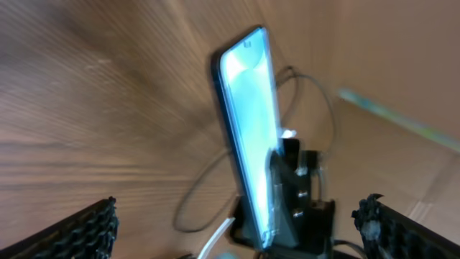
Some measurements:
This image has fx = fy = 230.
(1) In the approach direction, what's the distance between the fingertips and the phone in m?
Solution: 0.060 m.
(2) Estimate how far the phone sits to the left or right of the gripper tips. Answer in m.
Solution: 0.007 m to the right.
